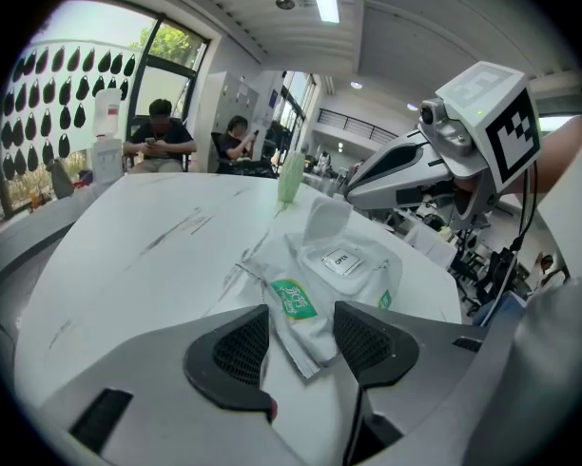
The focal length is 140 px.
Question: What's the camera depth reading for the spot at <248, 165>?
Answer: The z-distance from the camera to the spot at <248, 165> is 1623 mm.

Question: So which is further, the spot at <380, 157> or the spot at <279, 125>?
Answer: Of the pair the spot at <380, 157> and the spot at <279, 125>, the one farther out is the spot at <279, 125>.

Question: Next: depth of the spot at <210, 124> minus depth of the spot at <325, 317>.
Answer: The range offset of the spot at <210, 124> beyond the spot at <325, 317> is 1492 mm.

Question: Distance of the spot at <221, 176> from the lens?
Answer: The camera's distance to the spot at <221, 176> comes out to 437 mm.

Question: Please verify whether the lens is less than 60 mm from the spot at <381, 200>. Yes or no?
Answer: No

